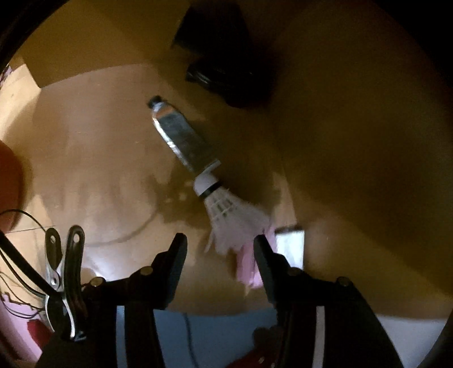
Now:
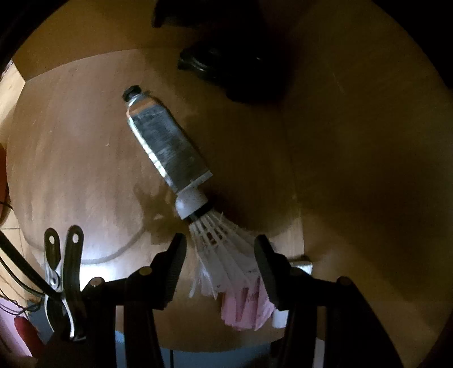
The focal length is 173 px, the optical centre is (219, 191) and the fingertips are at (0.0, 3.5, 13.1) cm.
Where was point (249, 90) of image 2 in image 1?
[243, 97]
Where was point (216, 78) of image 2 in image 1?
[217, 89]
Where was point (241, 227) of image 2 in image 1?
[244, 200]
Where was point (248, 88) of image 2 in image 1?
[241, 95]
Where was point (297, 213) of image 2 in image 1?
[287, 190]
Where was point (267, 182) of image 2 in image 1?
[261, 166]
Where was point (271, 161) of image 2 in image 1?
[263, 150]
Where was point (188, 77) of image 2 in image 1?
[194, 87]
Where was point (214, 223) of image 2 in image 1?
[222, 197]
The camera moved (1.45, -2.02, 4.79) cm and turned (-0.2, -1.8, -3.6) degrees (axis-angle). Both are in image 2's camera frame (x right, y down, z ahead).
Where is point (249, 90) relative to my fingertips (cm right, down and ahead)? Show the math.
In image 1: (243, 97)
Lens distortion: too large to triangulate
Depth by eye ≈ 15.8 cm
Right of the camera ≈ 3.2 cm
Down from the camera ≈ -10.7 cm
Offset = (right, down, depth) − fingertips = (3.2, -10.7, 15.8) − (0.0, 3.5, 13.1) = (3.2, -14.2, 2.7) cm
Between the fingers? no
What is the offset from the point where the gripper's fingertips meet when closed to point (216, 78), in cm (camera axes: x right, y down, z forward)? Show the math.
In image 1: (217, 89)
Lens distortion: too large to triangulate
Depth by eye ≈ 14.3 cm
Right of the camera ≈ -0.3 cm
Down from the camera ≈ -11.1 cm
Offset = (right, down, depth) − fingertips = (-0.3, -11.1, 14.3) − (0.0, 3.5, 13.1) = (-0.3, -14.6, 1.2) cm
Between the fingers? no
